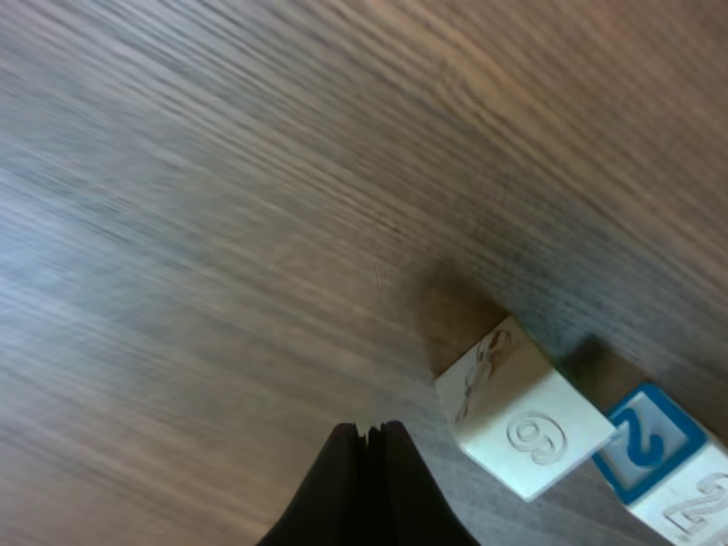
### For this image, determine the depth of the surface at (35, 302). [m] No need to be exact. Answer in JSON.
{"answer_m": 0.13}

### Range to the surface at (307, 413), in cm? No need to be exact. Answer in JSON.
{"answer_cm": 15}

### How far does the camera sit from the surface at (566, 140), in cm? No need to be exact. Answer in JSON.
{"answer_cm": 12}

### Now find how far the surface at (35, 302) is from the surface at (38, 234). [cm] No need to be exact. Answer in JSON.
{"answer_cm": 2}

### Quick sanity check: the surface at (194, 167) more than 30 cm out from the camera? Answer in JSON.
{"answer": false}

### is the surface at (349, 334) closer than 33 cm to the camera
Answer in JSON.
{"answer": true}

